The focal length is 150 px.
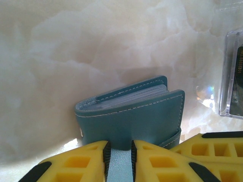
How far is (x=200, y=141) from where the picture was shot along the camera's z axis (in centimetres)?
10.0

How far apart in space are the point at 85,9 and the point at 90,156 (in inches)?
2.99

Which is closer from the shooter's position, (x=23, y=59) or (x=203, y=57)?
(x=23, y=59)

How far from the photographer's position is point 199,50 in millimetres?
139

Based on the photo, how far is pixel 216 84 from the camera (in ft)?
0.56

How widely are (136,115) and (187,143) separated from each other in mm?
45

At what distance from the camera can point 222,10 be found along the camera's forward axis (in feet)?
0.46

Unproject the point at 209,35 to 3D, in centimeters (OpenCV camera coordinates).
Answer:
(8.6, -5.5, 14.1)

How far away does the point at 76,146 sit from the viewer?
10.1cm

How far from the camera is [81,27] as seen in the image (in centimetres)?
8.2

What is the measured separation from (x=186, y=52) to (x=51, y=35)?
0.11 metres

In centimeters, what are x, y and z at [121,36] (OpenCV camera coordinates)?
(0.1, -3.6, 9.5)

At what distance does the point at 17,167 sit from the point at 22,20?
0.261 feet

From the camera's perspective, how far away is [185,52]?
5.12 inches

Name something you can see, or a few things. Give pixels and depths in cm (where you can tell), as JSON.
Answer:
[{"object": "clear plastic tray", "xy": [227, 75]}, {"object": "dark card", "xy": [238, 84], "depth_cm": 16.8}, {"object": "teal card holder", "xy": [140, 118], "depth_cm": 9.3}]

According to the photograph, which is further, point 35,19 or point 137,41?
point 137,41

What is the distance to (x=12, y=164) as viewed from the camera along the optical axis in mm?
83

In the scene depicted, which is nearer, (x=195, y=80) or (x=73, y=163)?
(x=73, y=163)
